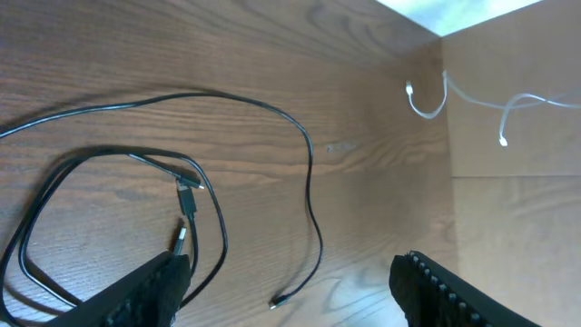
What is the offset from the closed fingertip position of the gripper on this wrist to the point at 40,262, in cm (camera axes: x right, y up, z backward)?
(-20.9, -4.9, -14.8)

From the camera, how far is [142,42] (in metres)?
0.304

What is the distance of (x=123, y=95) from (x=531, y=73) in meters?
0.860

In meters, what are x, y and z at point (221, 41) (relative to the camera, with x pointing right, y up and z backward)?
(-0.089, 0.153, -0.367)

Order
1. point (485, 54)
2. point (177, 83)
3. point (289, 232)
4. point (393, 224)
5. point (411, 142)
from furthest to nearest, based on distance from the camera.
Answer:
point (485, 54) > point (411, 142) > point (393, 224) > point (289, 232) > point (177, 83)

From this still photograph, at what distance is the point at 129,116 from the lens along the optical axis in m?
0.294

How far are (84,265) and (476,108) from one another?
0.897 metres

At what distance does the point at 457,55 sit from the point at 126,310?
960 mm

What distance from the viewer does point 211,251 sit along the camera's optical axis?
34.7 centimetres

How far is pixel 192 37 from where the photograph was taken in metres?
0.341

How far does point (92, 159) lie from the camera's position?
270 mm

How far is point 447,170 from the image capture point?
0.829m

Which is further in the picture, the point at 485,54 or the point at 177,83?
the point at 485,54

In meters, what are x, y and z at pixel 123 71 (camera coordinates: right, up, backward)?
(-0.168, 0.092, -0.292)

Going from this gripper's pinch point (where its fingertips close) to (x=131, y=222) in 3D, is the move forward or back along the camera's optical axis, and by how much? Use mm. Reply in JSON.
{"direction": "forward", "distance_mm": 195}

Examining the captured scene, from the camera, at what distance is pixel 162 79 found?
12.50 inches

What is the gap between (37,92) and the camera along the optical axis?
0.247 m

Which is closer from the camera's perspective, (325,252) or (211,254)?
(211,254)

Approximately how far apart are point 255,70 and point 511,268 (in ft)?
2.693

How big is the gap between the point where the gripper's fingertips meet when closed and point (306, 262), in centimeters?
37.3

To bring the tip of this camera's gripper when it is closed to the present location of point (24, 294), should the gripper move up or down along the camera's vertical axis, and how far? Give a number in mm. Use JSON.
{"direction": "down", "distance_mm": 72}

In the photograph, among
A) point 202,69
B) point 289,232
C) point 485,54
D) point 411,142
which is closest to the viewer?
point 202,69

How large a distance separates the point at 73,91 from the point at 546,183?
0.919 meters

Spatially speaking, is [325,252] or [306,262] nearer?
[306,262]

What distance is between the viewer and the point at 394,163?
0.635 meters

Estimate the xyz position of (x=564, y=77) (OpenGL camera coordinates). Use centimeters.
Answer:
(61.3, 19.5, -66.0)

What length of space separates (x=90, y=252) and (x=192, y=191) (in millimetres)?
111
